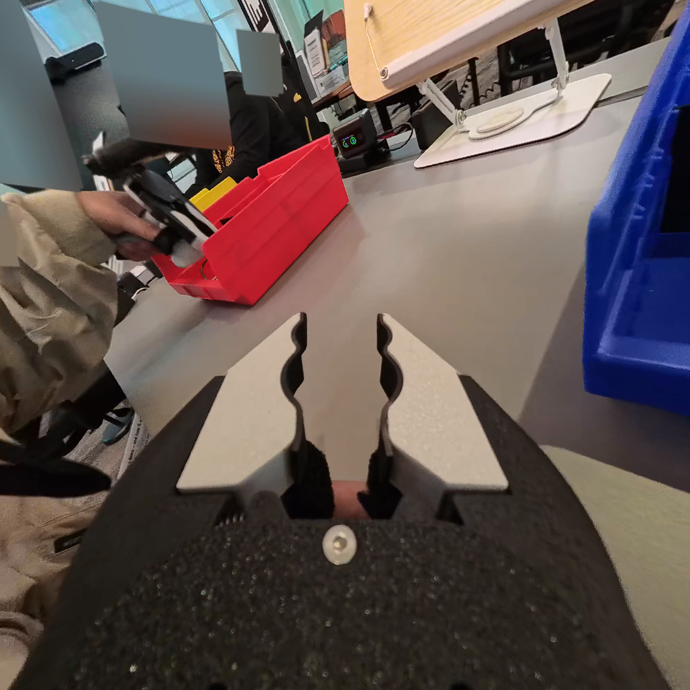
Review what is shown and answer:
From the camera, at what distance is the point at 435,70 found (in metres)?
0.349

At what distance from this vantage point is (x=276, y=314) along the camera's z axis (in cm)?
36.5

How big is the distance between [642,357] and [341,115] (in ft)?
14.991

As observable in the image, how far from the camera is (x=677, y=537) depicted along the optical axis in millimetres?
108

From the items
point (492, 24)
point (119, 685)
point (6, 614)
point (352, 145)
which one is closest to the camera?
point (119, 685)

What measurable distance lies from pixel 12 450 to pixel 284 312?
277mm

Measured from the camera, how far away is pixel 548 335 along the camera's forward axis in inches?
7.25

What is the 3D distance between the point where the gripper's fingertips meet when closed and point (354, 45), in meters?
0.474

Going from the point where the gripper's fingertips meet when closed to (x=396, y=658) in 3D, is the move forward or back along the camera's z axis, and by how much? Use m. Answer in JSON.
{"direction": "back", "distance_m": 0.114}

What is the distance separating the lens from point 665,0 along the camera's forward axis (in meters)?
1.110

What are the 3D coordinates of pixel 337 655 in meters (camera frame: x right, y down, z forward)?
(-0.001, 0.041, 0.039)

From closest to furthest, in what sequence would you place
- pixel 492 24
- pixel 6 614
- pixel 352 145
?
pixel 6 614 → pixel 492 24 → pixel 352 145

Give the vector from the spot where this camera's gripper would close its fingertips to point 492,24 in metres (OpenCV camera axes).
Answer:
(0.146, -0.302, 0.134)

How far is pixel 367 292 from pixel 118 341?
0.576m

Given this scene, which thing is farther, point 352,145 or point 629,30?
point 629,30

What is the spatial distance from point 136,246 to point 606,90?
63.4 cm

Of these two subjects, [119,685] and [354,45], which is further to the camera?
[354,45]

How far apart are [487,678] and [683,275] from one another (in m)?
0.234

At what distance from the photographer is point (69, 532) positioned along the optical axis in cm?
26.2

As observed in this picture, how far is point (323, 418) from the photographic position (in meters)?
0.222

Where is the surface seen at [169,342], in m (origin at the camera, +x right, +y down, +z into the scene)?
(-0.282, -0.004, 0.467)

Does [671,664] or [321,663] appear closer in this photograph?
[321,663]

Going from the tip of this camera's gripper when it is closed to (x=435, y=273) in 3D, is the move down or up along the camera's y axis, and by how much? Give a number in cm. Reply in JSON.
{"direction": "up", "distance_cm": 5.3}

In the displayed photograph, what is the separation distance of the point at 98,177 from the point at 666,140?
1819 mm

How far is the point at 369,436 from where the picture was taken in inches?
7.64

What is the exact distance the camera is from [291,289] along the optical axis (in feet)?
1.294

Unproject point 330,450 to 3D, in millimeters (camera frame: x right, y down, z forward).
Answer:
(-10, 73, 201)
